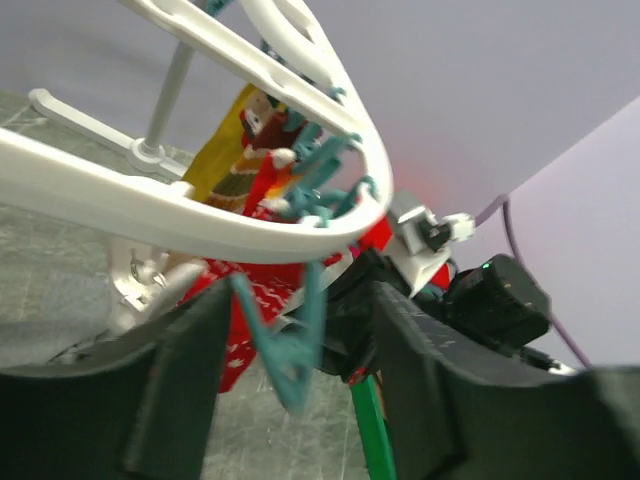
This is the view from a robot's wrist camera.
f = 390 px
### In terms of distance to the camera, which is greater: the spot at pixel 428,220 or the spot at pixel 170,416?
spot at pixel 428,220

### Check whether the spot at pixel 612,121 lies at a greater depth than the spot at pixel 242,25.
yes

### Would you say the spot at pixel 597,159 sits under 50 cm away from the camera?
no

### Is the spot at pixel 533,336 farther from the camera than the spot at pixel 610,342?
no

### Estimate, in the real 3D scene, the distance from the spot at pixel 597,159 to the spot at pixel 170,416. [cm] No need to be exact. Digits only.
103

### What's the as-the-crow-flies distance from the spot at pixel 610,342 to the spot at pixel 428,220? [cm] No need to be exact. Digits only.
70

